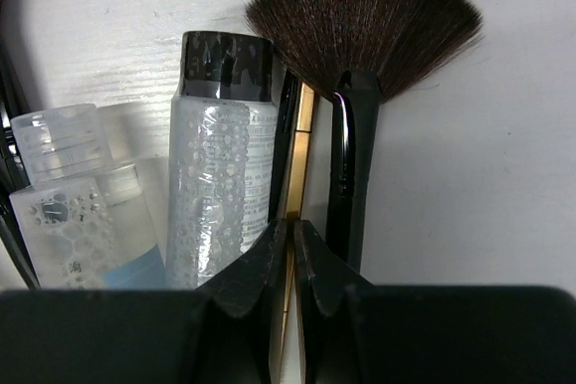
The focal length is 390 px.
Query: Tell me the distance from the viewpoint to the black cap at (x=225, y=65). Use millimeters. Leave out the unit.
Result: 115
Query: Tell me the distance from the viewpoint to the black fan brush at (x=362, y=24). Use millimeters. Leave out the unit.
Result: 129
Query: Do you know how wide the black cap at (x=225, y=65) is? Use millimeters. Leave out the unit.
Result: 19
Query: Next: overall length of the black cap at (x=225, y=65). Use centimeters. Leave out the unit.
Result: 2.8
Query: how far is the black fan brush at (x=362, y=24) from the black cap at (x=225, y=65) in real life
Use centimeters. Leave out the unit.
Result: 4.8
